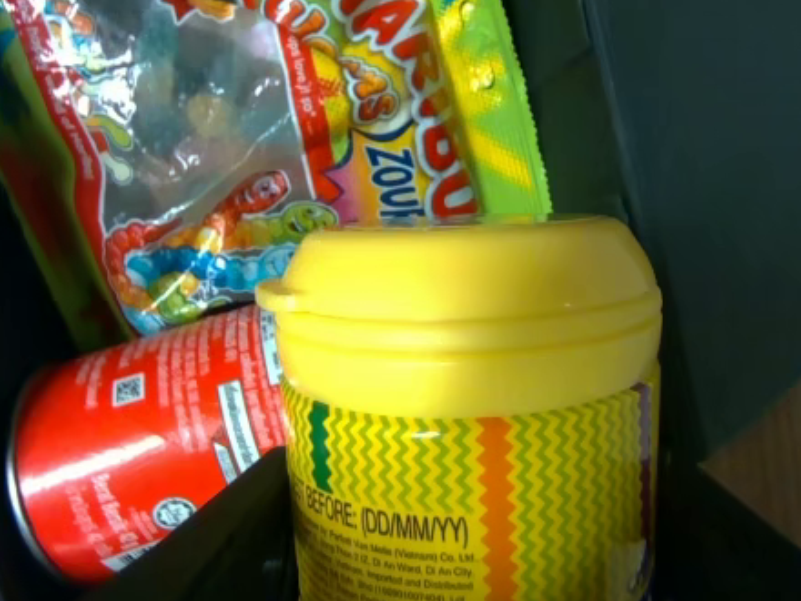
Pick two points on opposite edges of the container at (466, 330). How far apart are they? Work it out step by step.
Physical size: about 4.8 cm
Edges: (288, 410), (656, 410)
Size in pixels = 656 - 288 = 368 px
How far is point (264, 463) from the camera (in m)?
0.084
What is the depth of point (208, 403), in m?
0.154
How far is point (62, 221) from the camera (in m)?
0.183
